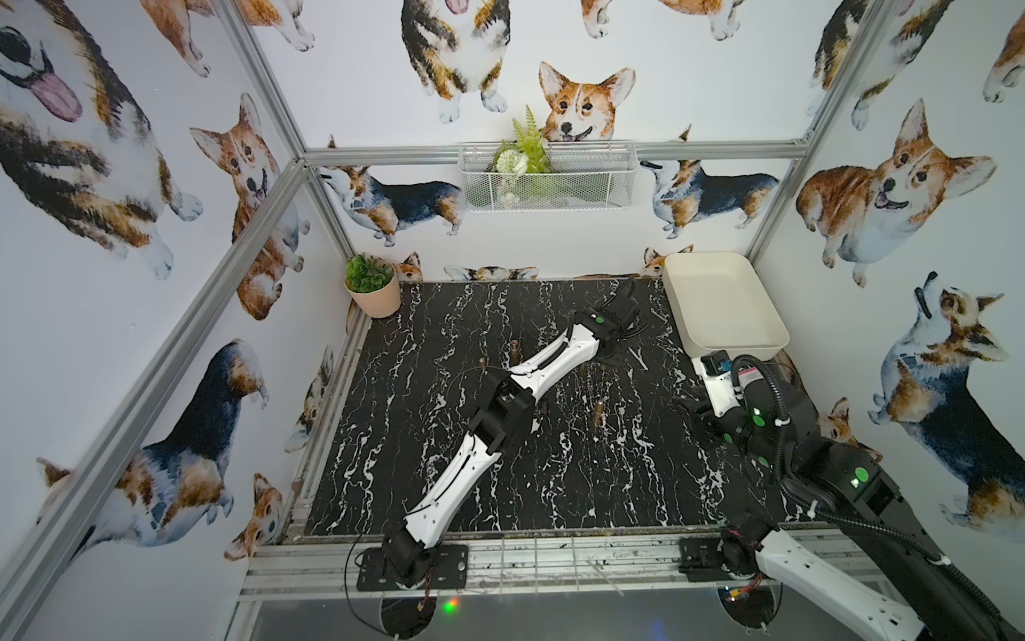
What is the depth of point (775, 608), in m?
0.710
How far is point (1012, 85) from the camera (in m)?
0.569
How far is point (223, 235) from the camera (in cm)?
71.8
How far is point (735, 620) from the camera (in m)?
0.695
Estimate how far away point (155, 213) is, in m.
0.579
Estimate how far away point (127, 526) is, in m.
0.530
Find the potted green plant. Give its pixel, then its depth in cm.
(372, 283), 105.8 cm
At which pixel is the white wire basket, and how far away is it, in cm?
(531, 176), 85.6 cm
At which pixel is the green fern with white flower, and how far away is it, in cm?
(529, 154), 83.3 cm
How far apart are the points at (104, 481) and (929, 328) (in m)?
1.232
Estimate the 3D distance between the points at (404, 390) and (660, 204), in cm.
82.9
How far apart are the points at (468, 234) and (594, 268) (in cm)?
40.2
